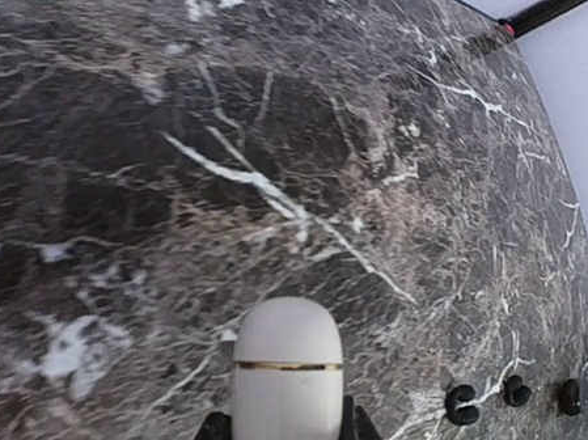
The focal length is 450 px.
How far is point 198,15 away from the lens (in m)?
0.207

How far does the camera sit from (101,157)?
0.158 m

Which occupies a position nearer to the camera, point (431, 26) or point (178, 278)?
point (178, 278)

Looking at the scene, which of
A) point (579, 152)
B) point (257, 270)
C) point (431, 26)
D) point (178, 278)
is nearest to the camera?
point (178, 278)

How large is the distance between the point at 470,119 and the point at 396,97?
0.121 meters

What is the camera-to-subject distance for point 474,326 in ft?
0.977

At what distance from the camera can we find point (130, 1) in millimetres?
182

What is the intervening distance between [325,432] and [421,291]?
20.0cm

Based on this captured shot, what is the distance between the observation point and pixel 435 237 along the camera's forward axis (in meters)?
0.292

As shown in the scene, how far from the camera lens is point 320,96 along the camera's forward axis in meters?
0.252

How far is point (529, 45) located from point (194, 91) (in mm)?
719

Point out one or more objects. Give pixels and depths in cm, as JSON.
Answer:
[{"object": "case", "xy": [287, 377], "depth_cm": 7.9}]

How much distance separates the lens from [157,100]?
0.180 m

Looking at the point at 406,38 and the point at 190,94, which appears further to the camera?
the point at 406,38

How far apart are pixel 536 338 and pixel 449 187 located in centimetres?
18.0

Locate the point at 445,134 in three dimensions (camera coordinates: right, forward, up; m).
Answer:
(0.123, 0.344, 0.068)

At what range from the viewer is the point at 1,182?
0.430 ft

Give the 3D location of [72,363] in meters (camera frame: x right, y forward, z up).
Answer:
(-0.073, 0.133, -0.049)
